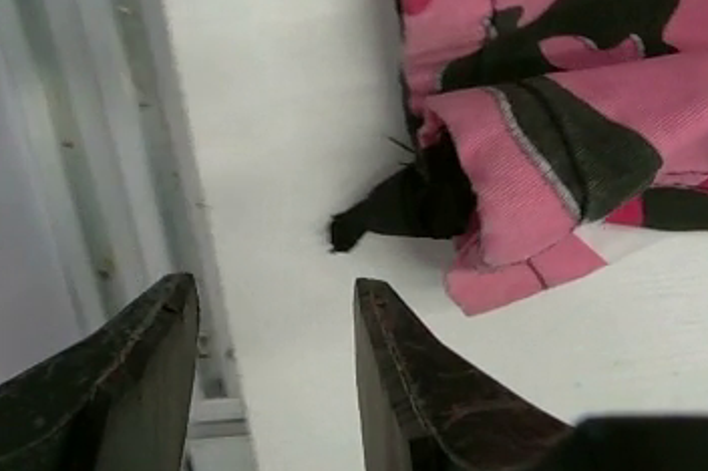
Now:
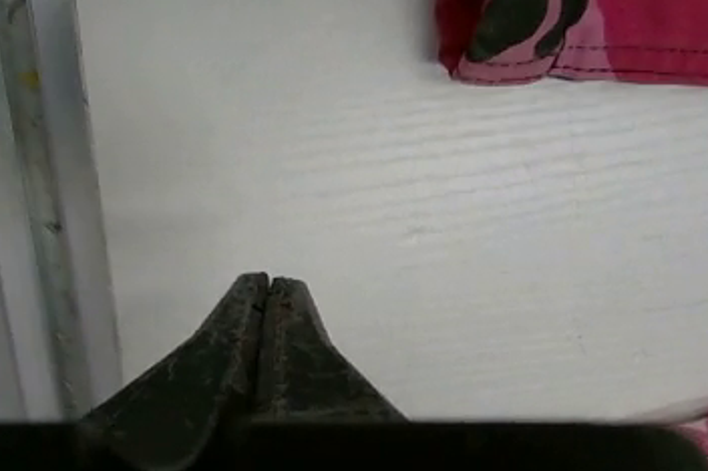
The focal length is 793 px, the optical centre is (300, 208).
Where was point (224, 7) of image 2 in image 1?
out of view
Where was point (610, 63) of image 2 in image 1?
out of view
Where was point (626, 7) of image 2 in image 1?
out of view
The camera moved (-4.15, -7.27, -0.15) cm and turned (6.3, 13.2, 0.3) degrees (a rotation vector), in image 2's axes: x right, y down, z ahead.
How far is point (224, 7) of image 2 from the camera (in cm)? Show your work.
Match in image 1: out of view, so can't triangulate
Estimated depth ≈ 17.9 cm
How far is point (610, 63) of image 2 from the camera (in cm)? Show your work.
Match in image 1: out of view, so can't triangulate
Estimated depth ≈ 18.8 cm
